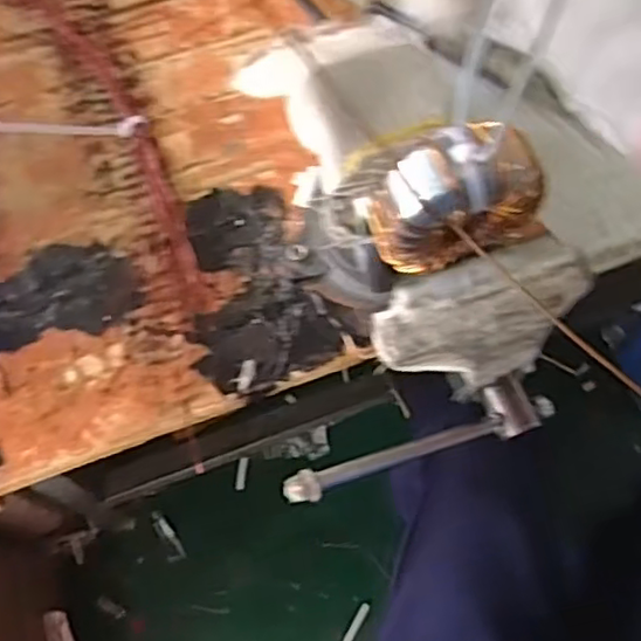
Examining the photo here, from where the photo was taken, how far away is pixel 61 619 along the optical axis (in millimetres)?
1085

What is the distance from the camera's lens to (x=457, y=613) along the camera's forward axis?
52.2cm

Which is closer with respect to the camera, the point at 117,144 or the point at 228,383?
the point at 228,383

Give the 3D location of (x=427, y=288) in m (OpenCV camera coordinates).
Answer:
(0.050, -0.015, 0.353)

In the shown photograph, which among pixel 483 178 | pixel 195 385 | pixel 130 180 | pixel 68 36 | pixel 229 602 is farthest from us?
pixel 229 602

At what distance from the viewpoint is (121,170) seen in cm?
53.6

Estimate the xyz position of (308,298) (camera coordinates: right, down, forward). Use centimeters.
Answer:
(-0.7, -1.4, 49.4)

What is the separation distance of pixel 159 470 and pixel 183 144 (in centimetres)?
69.4

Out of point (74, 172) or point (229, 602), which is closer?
point (74, 172)

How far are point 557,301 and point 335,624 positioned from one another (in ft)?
2.838

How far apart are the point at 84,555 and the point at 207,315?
0.822 m

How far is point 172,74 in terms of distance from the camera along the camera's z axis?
569 mm

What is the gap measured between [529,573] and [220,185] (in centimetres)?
35.7

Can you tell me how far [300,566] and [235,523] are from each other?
0.396 ft

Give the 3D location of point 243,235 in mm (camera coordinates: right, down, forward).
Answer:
(-50, -56, 513)

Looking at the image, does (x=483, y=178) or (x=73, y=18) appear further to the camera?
(x=73, y=18)

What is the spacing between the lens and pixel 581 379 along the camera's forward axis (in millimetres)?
1253

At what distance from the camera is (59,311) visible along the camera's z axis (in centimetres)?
49.6

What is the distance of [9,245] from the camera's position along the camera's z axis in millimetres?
517

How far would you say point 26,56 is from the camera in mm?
583

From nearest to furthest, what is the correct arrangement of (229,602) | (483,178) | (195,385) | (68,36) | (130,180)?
(483,178) < (195,385) < (130,180) < (68,36) < (229,602)

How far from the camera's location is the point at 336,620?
1.095m

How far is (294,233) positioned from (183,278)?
7.9cm
